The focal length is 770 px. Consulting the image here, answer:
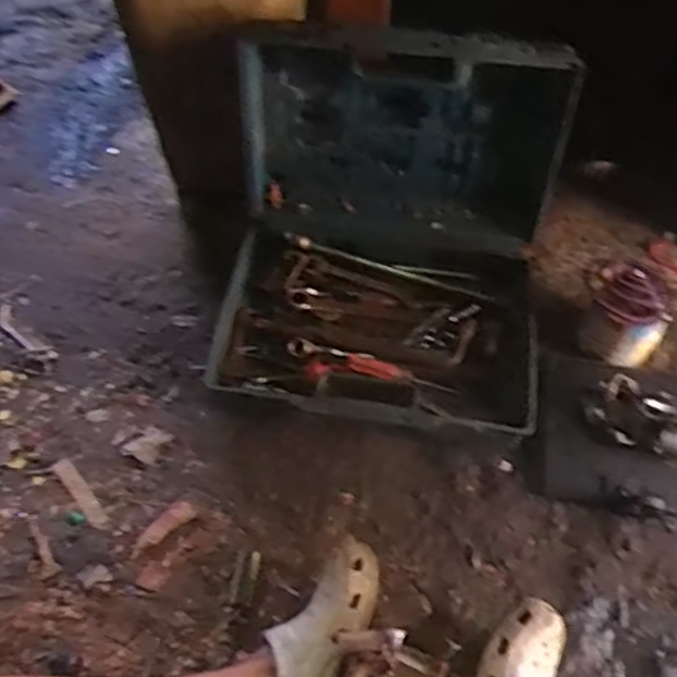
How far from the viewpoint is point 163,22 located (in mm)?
968

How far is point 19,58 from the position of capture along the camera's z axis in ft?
4.843

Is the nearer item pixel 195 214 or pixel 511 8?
pixel 195 214

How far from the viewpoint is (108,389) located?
41.46 inches

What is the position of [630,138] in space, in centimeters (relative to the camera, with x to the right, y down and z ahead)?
(54.7, -37.4, 144.1)

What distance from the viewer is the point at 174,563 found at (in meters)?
0.921

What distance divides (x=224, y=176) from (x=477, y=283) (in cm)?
42.7

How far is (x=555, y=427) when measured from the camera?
103.5 centimetres

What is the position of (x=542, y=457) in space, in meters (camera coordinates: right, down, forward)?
(0.269, 0.157, 1.013)

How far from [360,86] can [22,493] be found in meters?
0.668

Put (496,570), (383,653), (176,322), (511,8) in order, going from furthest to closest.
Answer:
(511,8)
(176,322)
(496,570)
(383,653)

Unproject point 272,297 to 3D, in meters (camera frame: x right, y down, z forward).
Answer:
(-0.093, -0.058, 1.079)

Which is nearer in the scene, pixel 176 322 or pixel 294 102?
pixel 294 102

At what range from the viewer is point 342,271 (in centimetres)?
111.6

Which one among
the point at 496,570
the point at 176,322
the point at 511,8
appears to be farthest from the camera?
the point at 511,8

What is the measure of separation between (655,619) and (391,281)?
554 mm

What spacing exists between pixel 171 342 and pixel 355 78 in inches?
17.84

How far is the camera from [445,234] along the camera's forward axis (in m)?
1.127

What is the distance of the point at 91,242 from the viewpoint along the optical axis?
1177 millimetres

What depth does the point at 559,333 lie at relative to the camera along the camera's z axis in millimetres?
1058

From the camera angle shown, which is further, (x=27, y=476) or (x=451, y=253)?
(x=451, y=253)

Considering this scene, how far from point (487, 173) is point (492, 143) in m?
0.049

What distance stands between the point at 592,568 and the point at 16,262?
0.943 m
